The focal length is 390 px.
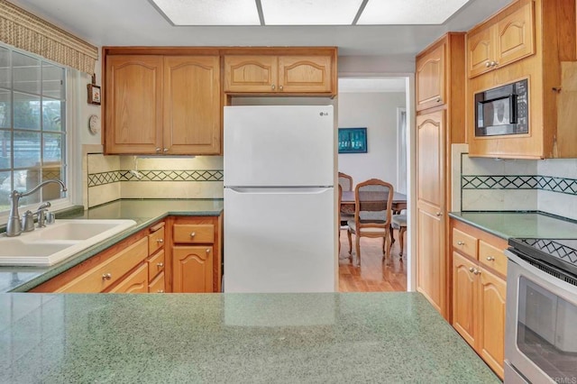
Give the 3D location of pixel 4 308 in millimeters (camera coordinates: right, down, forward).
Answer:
(-687, 283, 945)

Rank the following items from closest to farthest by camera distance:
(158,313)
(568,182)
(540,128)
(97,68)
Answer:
(158,313), (540,128), (568,182), (97,68)

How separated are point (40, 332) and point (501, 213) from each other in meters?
2.62

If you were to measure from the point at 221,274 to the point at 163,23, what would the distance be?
1.71 meters

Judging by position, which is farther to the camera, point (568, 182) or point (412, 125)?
point (412, 125)

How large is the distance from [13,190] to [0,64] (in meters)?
0.66

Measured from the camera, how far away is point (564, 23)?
188 centimetres

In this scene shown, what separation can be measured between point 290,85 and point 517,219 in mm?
1769

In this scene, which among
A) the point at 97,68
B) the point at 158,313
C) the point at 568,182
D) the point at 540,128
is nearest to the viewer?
the point at 158,313

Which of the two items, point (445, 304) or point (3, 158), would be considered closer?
point (3, 158)

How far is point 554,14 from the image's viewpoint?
6.15 ft

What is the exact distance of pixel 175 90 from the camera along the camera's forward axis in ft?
9.75

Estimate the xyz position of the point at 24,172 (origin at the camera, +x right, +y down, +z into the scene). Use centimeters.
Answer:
(-151, -11, 223)

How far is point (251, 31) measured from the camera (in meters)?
2.51

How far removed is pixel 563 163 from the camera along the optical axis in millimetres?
2336

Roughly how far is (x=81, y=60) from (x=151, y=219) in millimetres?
1231

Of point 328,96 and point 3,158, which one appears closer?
point 3,158

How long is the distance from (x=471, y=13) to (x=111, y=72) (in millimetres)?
2501

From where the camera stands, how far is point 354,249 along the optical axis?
203 inches

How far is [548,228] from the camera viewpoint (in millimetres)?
2051

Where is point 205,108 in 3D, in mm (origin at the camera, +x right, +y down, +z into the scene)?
(-633, -633, 2961)

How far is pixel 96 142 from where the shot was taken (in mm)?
2895

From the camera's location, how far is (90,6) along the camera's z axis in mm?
2113
